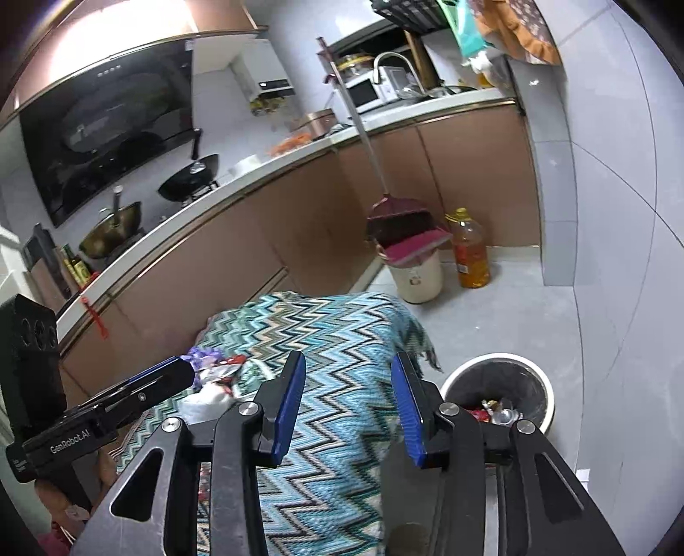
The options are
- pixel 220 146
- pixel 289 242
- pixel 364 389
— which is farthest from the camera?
pixel 220 146

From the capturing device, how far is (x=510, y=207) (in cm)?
95.5

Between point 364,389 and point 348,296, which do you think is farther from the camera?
point 348,296

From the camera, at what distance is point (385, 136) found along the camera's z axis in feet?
3.40

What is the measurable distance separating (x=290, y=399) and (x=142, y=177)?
1443 millimetres

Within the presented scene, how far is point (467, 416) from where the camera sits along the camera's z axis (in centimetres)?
7.4

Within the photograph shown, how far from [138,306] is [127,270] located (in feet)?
0.34

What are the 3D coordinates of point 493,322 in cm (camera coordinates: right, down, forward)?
(55.6, 11.8, 89.8)

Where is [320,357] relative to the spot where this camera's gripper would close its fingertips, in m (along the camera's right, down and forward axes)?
(-0.047, 0.074, 0.301)

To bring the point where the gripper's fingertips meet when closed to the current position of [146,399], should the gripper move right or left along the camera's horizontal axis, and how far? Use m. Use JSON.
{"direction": "left", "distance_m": 0.116}

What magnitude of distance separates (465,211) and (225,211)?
902mm

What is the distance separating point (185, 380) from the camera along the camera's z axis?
13.4cm

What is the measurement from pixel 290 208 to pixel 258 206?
0.507 ft

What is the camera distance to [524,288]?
0.95 metres

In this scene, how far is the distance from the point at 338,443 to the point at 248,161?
127.2 centimetres

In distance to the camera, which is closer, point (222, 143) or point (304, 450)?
point (304, 450)

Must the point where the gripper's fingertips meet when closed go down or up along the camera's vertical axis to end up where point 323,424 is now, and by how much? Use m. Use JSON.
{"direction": "down", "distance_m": 0.141}

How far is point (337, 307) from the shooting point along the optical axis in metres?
0.52

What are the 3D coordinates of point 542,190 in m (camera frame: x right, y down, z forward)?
(0.690, -0.357, 0.699)

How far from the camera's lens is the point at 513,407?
0.51m

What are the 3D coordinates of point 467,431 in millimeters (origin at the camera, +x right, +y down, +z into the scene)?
(37, 43, 67)

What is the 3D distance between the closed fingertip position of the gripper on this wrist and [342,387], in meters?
0.25

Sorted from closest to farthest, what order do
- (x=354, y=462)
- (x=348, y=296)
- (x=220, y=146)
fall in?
(x=354, y=462) < (x=348, y=296) < (x=220, y=146)

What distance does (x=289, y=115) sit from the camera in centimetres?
162.1

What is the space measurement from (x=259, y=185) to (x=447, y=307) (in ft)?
2.96

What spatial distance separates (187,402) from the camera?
36.3 cm
